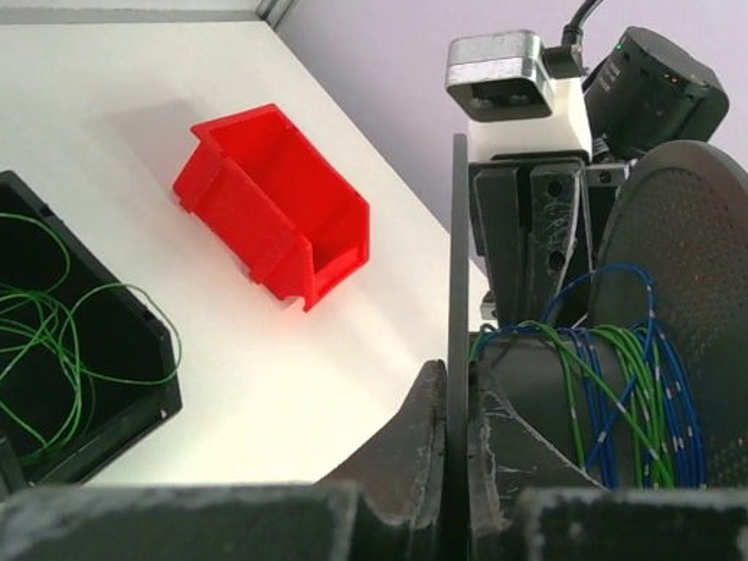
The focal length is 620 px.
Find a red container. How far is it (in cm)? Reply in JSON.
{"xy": [273, 209], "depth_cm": 53.3}
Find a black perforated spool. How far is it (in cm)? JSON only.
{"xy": [693, 225], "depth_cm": 16.2}
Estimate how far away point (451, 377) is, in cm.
11.9
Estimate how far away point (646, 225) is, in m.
0.19
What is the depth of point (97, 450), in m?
0.37
